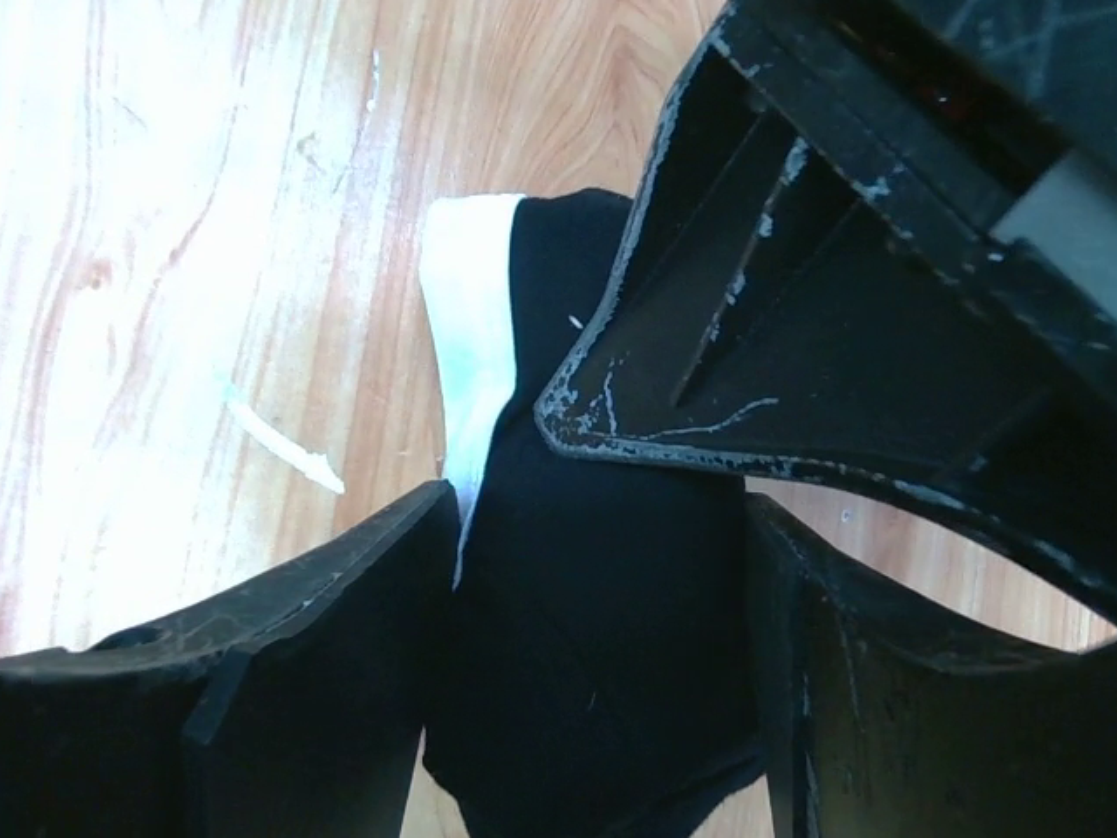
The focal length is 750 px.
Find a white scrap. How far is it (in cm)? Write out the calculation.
Pixel: (287, 444)
Opposite edges: (220, 393), (345, 491)
Size in pixels = sqrt((345 - 220)^2 + (491 - 393)^2) = 159 px
Actual size: about 3.2 cm
Depth = focal length * actual size / size in pixels = 750 * 3.2 / 159 = 15.1 cm
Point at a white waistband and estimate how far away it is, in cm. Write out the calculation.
Pixel: (475, 350)
Opposite edges: (456, 582), (473, 196)
Size in pixels = sqrt((473 - 456)^2 + (582 - 196)^2) = 386 px
Actual size: about 7.8 cm
Depth = focal length * actual size / size in pixels = 750 * 7.8 / 386 = 15.2 cm
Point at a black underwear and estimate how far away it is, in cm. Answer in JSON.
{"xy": [604, 594], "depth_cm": 13.2}
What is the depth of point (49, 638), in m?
0.142
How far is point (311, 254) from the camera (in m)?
0.156
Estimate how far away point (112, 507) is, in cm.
14.5
